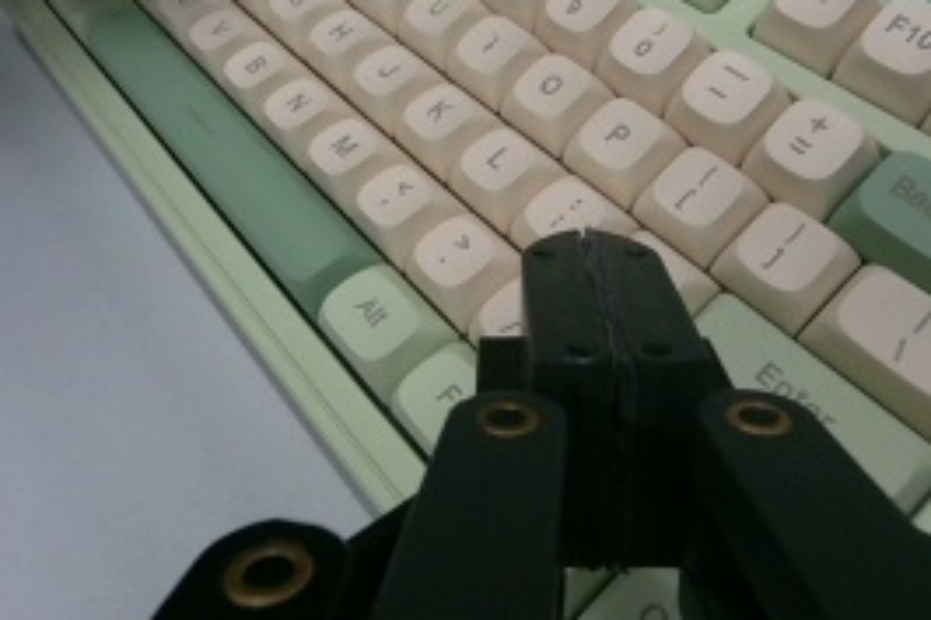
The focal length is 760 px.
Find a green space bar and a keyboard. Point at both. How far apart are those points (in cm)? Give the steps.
Green space bar: at (302, 239), depth ≈ 14.9 cm
Keyboard: at (463, 43), depth ≈ 16.5 cm
Offset across the image ≈ 5.2 cm
Depth offset = 16.5 - 14.9 = 1.6 cm
Total distance = √(offset across the image² + depth offset²) = √(5.2² + 1.6²) = 5.4 cm
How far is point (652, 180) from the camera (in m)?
0.140
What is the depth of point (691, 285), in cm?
12.7
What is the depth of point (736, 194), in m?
0.131
